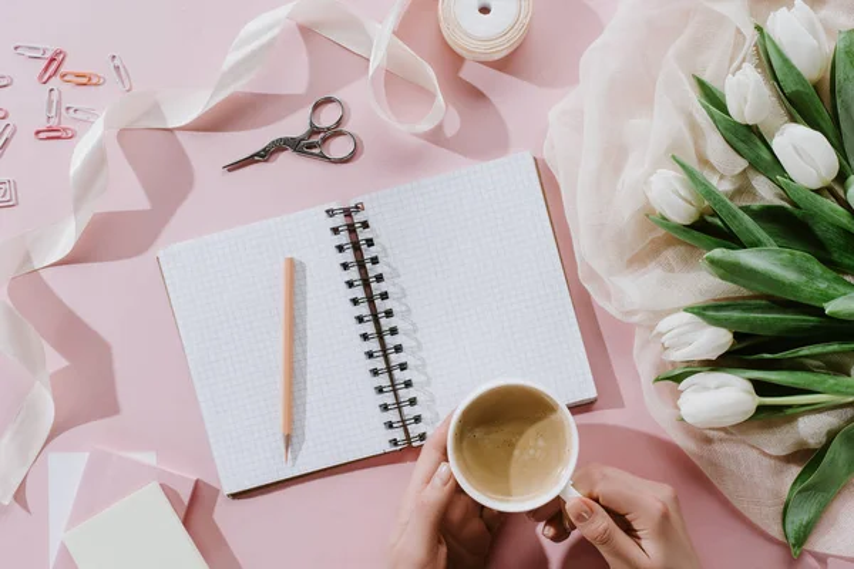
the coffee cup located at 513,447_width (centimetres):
9.8
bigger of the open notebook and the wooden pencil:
open notebook
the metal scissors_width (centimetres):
4.3
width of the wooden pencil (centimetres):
0.8
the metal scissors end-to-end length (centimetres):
10.8
